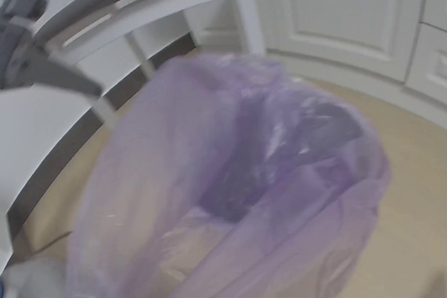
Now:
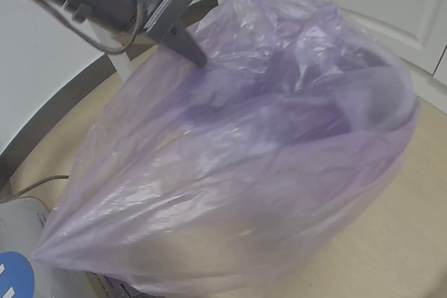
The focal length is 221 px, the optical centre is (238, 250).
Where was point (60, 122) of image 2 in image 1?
[65, 168]
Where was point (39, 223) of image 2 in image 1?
[65, 282]
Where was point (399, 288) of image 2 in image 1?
out of view
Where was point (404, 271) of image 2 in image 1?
[393, 282]
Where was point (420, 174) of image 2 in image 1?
[403, 184]
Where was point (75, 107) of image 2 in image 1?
[77, 153]
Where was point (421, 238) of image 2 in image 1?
[408, 248]
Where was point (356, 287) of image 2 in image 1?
out of view
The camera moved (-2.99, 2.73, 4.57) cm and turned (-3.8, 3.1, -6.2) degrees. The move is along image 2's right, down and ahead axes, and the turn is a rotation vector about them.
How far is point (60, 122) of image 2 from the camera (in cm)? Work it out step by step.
Match in image 1: (65, 168)
Lens distortion: too large to triangulate
Depth by eye ≈ 64.4 cm
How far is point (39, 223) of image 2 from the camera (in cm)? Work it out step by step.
Match in image 1: (65, 282)
Lens distortion: too large to triangulate
Depth by eye ≈ 17.6 cm
